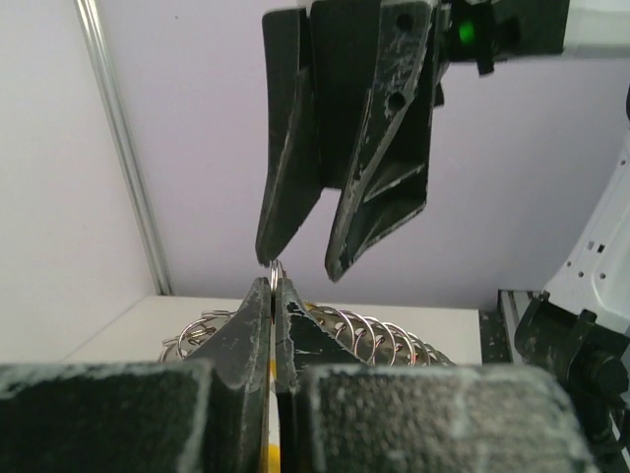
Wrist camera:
- Find out if pixel x=481, y=332 is farther than 1600 mm from the camera
Reply YES or NO.
- NO.
- Find out if pixel x=138, y=289 is farther than 2000 mm from the camera
Reply YES or NO.
- NO.
- Find out if pixel x=608, y=124 is farther than 1100 mm from the camera
Reply YES or NO.
- NO.
- Find out if pixel x=440, y=315 is farther than 1000 mm from the camera
Reply YES or NO.
- NO.
- Find out if pixel x=510, y=316 is farther than 300 mm from the camera
Reply YES or NO.
- YES.
- Find out if pixel x=623, y=196 is farther than 300 mm from the camera
Reply YES or NO.
- YES.
